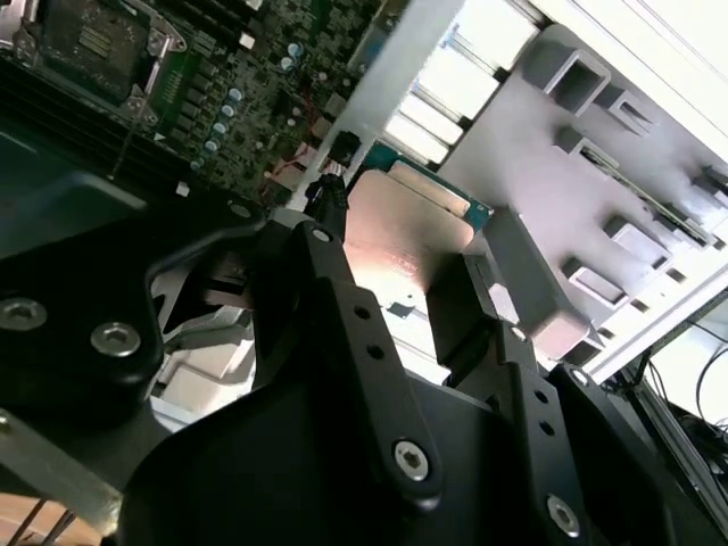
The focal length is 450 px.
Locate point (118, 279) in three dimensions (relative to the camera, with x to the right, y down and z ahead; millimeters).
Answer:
(-41, 2, 75)

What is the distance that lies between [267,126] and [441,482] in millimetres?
294

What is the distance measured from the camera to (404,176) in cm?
14.3

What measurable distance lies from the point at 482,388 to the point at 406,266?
6.0 centimetres

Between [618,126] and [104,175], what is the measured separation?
380mm

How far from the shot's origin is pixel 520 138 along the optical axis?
0.328m

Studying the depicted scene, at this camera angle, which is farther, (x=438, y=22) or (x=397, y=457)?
(x=438, y=22)

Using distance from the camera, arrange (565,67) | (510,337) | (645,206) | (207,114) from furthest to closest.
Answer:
(645,206) > (207,114) > (565,67) > (510,337)

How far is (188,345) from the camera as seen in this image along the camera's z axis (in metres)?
0.233

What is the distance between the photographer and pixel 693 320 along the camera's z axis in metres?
1.281

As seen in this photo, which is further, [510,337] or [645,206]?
[645,206]

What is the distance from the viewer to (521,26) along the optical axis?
295mm

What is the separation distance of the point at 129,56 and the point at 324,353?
29.7 cm

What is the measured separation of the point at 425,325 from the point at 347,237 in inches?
11.45

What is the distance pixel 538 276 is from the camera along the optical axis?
0.909 ft

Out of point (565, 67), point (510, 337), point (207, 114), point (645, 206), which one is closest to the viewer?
point (510, 337)

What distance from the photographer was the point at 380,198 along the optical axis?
0.145 metres

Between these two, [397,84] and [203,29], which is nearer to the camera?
[397,84]

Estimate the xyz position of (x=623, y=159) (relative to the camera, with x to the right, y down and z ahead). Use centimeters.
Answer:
(19.5, -8.2, 33.4)

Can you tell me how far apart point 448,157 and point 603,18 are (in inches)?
5.15

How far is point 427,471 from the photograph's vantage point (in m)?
0.065

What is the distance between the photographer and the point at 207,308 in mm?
106

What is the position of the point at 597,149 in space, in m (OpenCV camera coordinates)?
(0.161, -0.082, 0.306)
